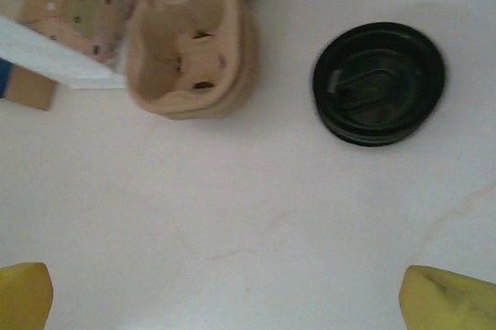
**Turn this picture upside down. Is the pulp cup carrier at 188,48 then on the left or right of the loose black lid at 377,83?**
right

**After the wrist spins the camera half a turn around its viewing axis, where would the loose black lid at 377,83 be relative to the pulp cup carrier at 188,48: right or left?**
left

